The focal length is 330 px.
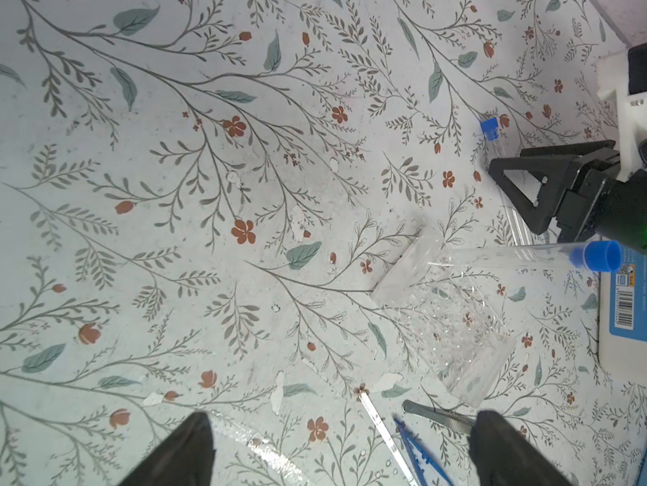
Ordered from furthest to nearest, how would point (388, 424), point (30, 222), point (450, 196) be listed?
point (450, 196)
point (388, 424)
point (30, 222)

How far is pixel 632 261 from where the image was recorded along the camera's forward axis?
36.7cm

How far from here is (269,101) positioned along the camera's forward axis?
270 mm

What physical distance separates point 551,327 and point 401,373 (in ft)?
0.696

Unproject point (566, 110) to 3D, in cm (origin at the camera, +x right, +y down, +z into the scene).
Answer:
(30.8, -15.6, 39.4)

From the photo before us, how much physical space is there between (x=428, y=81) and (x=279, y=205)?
19.4 cm

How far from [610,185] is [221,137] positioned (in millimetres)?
302

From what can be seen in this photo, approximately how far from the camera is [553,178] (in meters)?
0.264

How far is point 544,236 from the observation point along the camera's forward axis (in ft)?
1.229

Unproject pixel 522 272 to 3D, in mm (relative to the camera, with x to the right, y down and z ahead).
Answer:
(227, 31, 361)

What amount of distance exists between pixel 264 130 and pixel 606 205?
0.280 m

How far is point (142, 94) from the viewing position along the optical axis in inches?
9.49

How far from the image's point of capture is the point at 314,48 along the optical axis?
28.4 centimetres

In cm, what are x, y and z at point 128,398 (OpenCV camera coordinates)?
(-13.0, 9.8, 23.4)

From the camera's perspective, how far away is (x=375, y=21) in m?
0.304

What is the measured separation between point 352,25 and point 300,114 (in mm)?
96

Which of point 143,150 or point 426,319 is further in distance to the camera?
point 426,319

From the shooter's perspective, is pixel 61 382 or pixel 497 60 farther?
pixel 497 60

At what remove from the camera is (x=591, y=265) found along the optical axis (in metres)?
0.164

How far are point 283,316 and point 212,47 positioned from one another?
20.0cm

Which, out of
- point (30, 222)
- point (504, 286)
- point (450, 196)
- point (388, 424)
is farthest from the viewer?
point (504, 286)

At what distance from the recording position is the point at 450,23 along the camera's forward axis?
334 mm

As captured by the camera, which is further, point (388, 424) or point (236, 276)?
point (388, 424)
